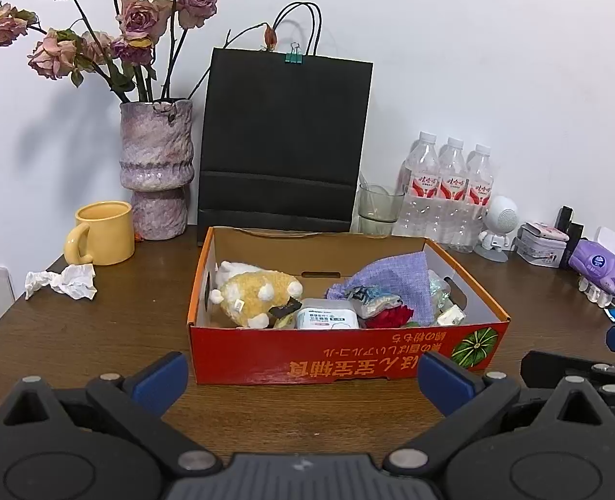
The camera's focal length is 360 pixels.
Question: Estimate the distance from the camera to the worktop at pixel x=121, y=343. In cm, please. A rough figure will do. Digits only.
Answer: 35

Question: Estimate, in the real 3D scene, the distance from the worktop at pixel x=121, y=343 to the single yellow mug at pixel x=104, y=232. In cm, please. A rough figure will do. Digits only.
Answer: 20

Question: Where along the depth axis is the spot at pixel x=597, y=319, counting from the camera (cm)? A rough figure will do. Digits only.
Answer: 51

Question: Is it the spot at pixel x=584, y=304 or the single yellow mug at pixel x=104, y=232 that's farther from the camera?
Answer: spot at pixel x=584, y=304

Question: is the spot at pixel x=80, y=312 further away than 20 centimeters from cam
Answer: yes

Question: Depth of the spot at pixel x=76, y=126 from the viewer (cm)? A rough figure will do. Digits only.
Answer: 60

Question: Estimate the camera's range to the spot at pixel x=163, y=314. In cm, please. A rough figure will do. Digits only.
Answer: 41

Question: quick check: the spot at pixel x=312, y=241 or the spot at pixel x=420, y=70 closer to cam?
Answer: spot at pixel x=312, y=241

